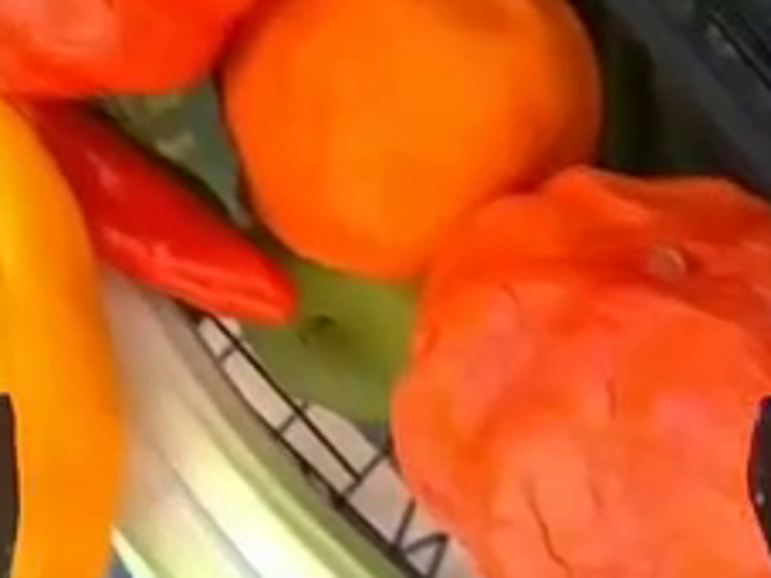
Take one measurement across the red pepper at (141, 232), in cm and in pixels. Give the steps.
Real size ~ 2.2 cm
Endpoints: (116, 264), (181, 182)
Size in pixels = sqrt((181 - 116)**2 + (264 - 182)**2) = 105 px
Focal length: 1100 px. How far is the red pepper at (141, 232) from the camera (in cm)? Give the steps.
Depth = focal length * real size / size in pixels = 1100 * 2.2 / 105 = 23.0 cm
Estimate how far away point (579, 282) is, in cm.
17.3
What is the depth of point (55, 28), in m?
0.182
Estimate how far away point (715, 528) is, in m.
0.160
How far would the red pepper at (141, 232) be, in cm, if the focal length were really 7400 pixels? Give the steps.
Depth = focal length * real size / size in pixels = 7400 * 2.2 / 105 = 155.0 cm
